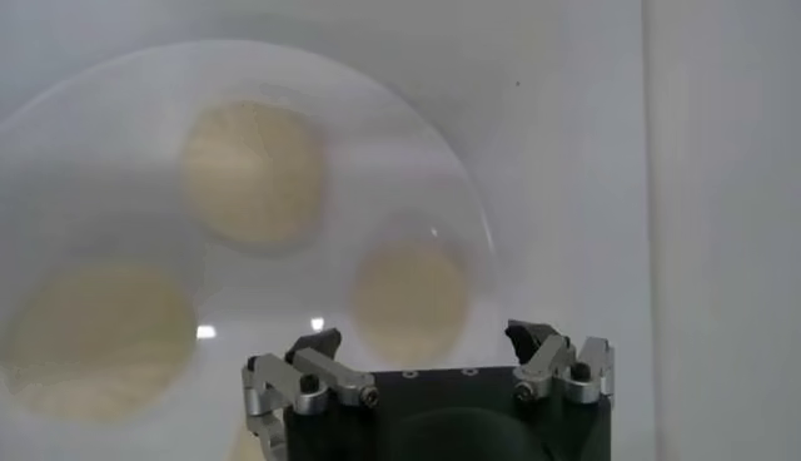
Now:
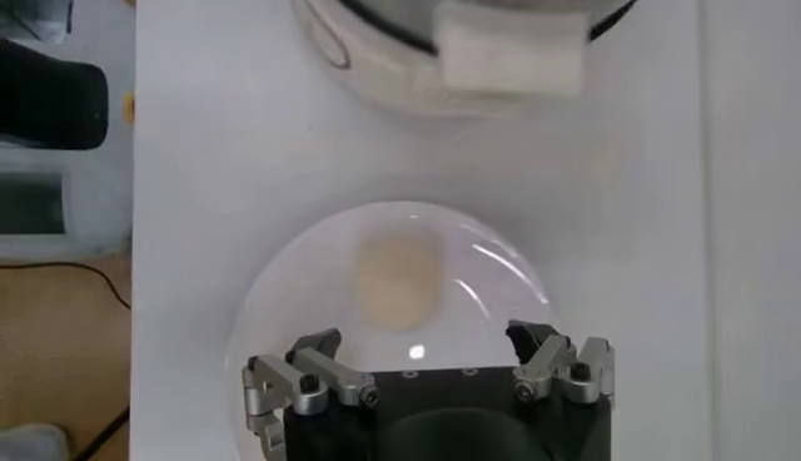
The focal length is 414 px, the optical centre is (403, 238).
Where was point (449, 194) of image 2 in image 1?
[344, 52]
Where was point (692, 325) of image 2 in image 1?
[634, 240]
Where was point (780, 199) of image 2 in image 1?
[711, 104]
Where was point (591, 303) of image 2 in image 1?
[528, 212]
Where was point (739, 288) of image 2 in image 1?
[676, 199]
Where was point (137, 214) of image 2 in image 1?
out of view
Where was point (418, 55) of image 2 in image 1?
out of view
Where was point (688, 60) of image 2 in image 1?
out of view
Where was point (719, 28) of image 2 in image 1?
out of view
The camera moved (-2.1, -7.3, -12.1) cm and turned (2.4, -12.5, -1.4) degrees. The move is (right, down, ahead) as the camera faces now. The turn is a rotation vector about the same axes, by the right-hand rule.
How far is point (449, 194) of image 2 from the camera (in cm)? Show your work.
Match in image 1: (344, 52)
Lens distortion: small
Without the rotation = (344, 52) rotated by (-2.4, 12.5, 1.4) degrees = (439, 73)
Disparity in y = 73 - 194 = -121 px
Pixels from centre = 73 - 238 = -165 px
Depth = (focal length * move down - pixels from centre * move ahead) / disparity = (414 * (-7.3) - (-165) * (-12.1)) / (-121) = (-3022.2 - 1996.5) / (-121) = -5018.7 / (-121) = 41.5 cm
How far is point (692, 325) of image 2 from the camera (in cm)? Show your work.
Match in image 1: (634, 240)
Lens distortion: small
Without the rotation = (634, 240) rotated by (-2.4, 12.5, 1.4) degrees = (771, 267)
Disparity in x = 771 - 692 = 79 px
Pixels from centre = 771 - 403 = 368 px
Depth = (focal length * move right - pixels from centre * move ahead) / disparity = (414 * (-2.1) - 368 * (-12.1)) / 79 = (-869.4 - (-4452.8)) / 79 = 3583.4 / 79 = 45.4 cm
